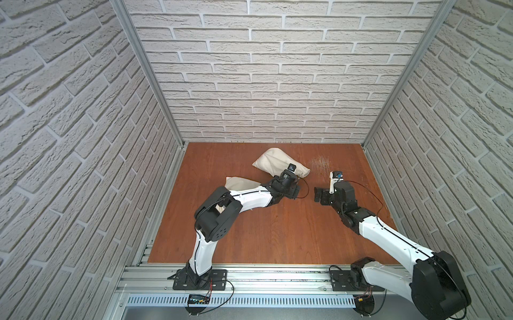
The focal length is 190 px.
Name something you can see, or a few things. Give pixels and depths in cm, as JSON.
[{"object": "aluminium rail frame", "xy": [292, 289], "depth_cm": 76.5}]
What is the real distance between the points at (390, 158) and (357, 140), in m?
0.26
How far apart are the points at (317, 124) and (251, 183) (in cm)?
53.8
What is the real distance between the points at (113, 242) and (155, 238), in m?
0.17
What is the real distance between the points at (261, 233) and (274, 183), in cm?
27.3
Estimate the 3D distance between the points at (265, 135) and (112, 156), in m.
0.78
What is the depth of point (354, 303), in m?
0.71
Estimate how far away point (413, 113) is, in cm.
87.4
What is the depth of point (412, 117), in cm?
87.9
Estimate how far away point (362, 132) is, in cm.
120.1
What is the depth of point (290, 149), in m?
1.21
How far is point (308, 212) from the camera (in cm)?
94.3
